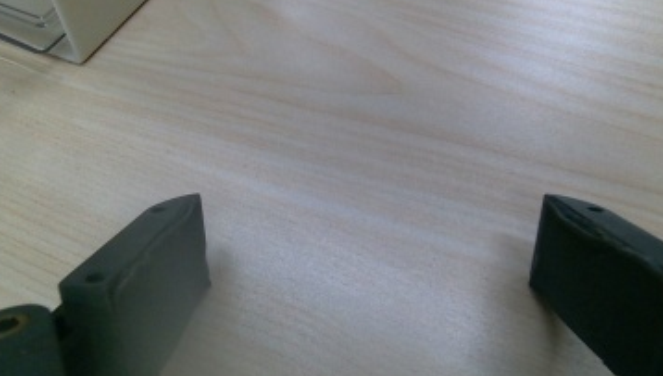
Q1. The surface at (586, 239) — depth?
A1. ~3 in

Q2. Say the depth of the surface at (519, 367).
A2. ~4 in

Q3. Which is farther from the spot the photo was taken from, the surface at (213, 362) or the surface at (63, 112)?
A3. the surface at (63, 112)

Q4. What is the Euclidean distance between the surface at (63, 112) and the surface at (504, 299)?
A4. ~5 in

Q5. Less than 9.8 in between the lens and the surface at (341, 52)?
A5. yes

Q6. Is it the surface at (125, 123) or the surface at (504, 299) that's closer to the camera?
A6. the surface at (504, 299)

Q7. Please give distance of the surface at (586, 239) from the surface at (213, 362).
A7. ~3 in

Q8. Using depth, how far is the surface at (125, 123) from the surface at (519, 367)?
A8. ~5 in

